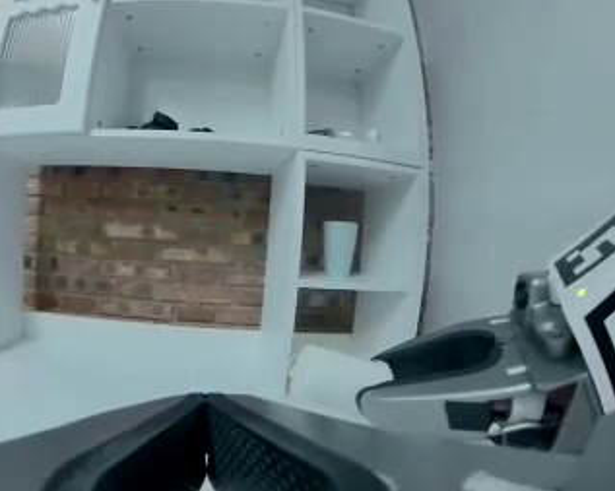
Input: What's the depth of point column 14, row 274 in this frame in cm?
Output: 50.8
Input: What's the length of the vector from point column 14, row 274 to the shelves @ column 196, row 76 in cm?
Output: 74.9
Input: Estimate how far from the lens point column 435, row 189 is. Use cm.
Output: 106.5
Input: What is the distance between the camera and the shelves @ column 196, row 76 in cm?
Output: 70.4
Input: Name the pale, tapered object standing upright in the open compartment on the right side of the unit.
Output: It looks like a cup.
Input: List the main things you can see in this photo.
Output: There is a white shelving unit, a pale cup, a brick-patterned surface, some small dark items on a shelf, a white object by a gripper, robot gripper parts, and a black-and-white marker.
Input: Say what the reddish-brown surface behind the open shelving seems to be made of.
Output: It seems to be made of brick, or a covering printed to look like brick.
